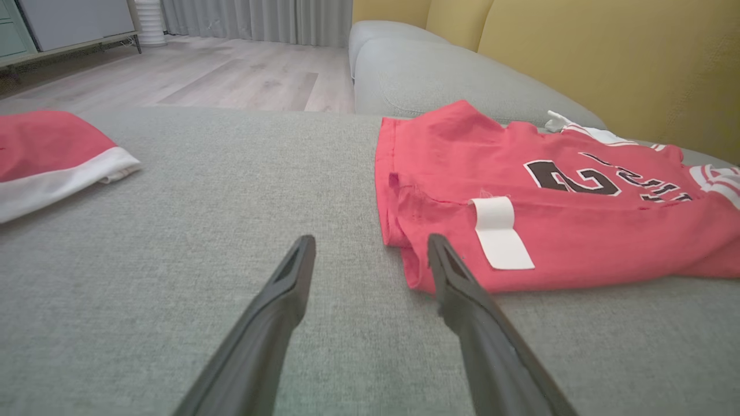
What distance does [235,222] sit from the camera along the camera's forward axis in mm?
186

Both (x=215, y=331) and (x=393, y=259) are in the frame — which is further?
(x=393, y=259)

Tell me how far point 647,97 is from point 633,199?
594mm

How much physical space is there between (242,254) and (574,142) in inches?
13.77

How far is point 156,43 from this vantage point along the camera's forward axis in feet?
8.01

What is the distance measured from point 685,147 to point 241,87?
1.94 m

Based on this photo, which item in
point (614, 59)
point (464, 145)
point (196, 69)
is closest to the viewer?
point (464, 145)

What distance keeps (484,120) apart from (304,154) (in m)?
0.20

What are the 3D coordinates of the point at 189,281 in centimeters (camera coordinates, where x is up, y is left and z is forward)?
(-3.3, 9.9, 15.2)

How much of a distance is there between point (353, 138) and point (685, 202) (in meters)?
0.30

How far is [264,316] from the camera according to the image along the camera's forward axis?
0.230ft

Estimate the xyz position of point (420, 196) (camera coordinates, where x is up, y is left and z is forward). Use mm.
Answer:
(17, -33, 188)

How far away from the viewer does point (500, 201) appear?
7.47 inches

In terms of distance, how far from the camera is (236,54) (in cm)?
245.3

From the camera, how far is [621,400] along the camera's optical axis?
12.9cm

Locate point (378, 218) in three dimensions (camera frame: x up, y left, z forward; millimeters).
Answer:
(2, -6, 201)

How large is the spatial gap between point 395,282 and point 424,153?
0.463 feet

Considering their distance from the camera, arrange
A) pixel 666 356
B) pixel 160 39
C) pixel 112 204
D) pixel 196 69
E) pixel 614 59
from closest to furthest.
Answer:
pixel 666 356 < pixel 112 204 < pixel 614 59 < pixel 196 69 < pixel 160 39

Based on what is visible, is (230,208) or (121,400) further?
(230,208)

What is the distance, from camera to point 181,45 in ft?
8.39

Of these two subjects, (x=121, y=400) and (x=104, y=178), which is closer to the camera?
(x=121, y=400)

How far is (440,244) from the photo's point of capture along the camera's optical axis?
0.10m

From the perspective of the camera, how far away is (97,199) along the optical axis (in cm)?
19.4
